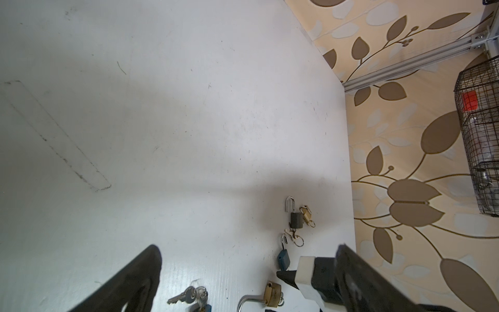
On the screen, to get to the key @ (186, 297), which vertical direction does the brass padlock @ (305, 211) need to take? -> Down
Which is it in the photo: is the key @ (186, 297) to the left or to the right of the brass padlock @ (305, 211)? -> Left
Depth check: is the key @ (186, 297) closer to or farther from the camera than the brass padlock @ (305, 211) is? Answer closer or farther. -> Closer
